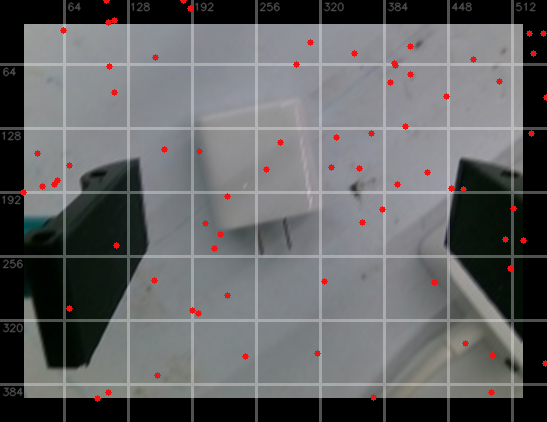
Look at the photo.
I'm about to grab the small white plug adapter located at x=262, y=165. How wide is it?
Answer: About 4.6 centimeters.
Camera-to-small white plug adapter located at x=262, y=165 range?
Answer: That's 17.4 centimeters.
